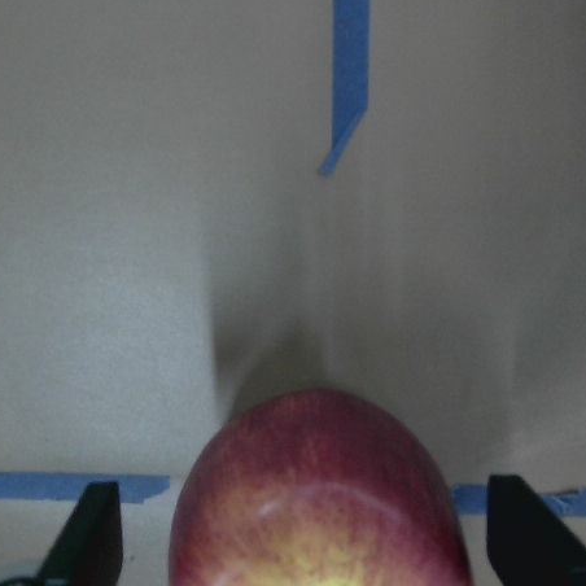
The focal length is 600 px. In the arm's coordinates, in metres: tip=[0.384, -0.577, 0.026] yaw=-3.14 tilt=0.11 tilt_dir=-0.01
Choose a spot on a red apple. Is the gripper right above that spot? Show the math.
Red apple: pixel (314, 489)
Spot straight below the gripper: (301, 496)
Offset right in the image ≈ 0.004 m
Offset up in the image ≈ 0.015 m
Image right, in the arm's axes = (cos(yaw), sin(yaw)) = (cos(-3.14), sin(-3.14)) = (-1.000, -0.002)
Image up, in the arm's axes = (-sin(yaw), cos(yaw)) = (0.002, -1.000)
Move = offset right × image right + offset up × image up = 0.004 × (-1.000, -0.002) + 0.015 × (0.002, -1.000) = (-0.004, -0.015) m
Goal = tip + move = (0.384, -0.577) + (-0.004, -0.015) = (0.380, -0.592) m
Distance to move = √((-0.004)² + (-0.015)²) = 0.016 m
Lined up (within 0.02 m)? 0.016 < 0.02, so yes
